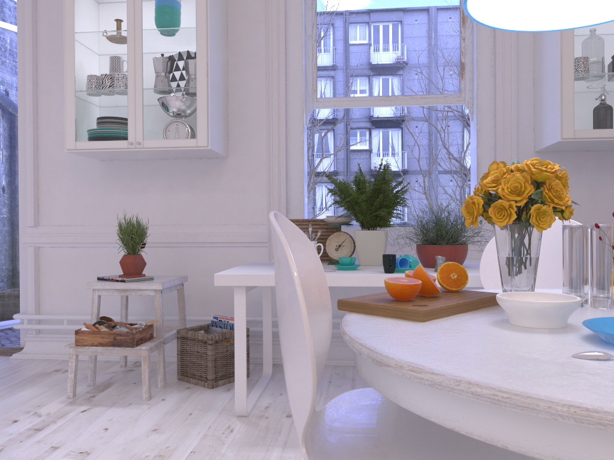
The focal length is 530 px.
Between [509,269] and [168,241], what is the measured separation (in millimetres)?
2421

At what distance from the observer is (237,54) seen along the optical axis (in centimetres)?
323

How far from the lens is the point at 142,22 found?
113 inches

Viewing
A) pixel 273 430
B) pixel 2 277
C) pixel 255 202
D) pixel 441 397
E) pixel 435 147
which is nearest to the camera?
pixel 441 397

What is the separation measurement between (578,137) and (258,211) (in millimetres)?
1779

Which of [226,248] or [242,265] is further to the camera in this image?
[226,248]

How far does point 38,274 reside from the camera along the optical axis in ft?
11.0

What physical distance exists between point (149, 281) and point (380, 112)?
440cm

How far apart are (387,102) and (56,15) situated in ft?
7.04

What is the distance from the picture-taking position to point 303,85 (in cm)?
322

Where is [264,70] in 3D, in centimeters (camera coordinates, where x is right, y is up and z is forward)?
(-26, 96, 321)

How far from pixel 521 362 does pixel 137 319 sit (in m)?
2.87

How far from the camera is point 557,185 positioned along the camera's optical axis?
116 cm

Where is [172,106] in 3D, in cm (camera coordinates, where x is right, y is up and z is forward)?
(-72, 66, 286)

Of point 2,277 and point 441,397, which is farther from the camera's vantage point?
point 2,277

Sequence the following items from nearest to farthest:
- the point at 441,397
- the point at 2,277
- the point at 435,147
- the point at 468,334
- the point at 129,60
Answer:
1. the point at 441,397
2. the point at 468,334
3. the point at 129,60
4. the point at 2,277
5. the point at 435,147

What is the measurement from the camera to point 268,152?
3194mm

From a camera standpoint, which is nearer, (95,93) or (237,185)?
(95,93)

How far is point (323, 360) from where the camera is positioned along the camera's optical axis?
1101mm

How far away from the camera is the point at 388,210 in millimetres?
2502

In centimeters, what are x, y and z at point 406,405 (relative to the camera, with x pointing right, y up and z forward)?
(14, -25, 76)

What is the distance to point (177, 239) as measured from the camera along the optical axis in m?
3.25

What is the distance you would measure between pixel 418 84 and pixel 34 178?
2.46 meters
